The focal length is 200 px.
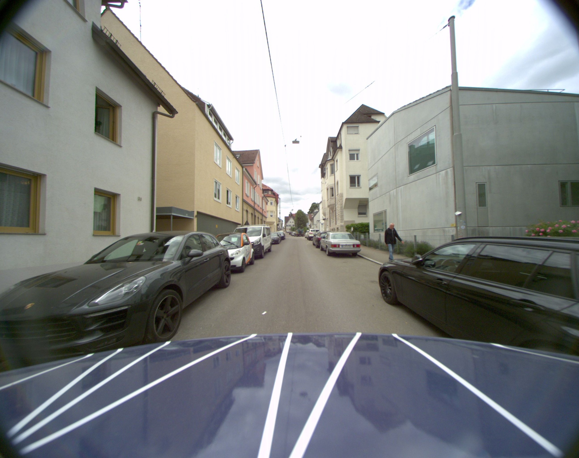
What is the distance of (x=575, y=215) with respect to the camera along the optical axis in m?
9.50

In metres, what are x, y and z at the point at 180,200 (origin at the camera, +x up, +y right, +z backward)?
(1.77, -6.31, -11.65)

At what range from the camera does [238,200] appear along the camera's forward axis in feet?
68.3

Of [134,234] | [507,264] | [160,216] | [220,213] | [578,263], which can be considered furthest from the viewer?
[220,213]

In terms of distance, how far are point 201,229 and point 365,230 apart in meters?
15.9

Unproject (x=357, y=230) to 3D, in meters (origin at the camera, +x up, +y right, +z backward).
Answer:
(0.03, 7.01, -21.29)

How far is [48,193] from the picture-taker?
465 cm

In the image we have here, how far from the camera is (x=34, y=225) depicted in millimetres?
4477

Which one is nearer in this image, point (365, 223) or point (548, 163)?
point (548, 163)

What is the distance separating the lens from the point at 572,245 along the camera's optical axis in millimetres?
5774

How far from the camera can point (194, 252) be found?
449 centimetres

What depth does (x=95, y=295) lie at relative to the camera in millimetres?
2456

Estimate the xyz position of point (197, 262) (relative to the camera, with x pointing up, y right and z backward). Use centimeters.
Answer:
(-58, -170, -372)

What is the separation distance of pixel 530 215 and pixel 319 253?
1060cm

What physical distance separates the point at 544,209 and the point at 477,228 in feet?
10.6

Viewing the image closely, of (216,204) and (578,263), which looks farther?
(216,204)

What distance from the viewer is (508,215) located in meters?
9.60

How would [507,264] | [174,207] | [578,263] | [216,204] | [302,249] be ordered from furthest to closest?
[302,249], [216,204], [174,207], [507,264], [578,263]

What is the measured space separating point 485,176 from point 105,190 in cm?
1528

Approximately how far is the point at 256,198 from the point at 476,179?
24.9 meters

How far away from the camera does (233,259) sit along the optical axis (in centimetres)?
743

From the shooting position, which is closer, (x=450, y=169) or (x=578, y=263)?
(x=578, y=263)

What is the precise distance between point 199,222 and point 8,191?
8663 millimetres
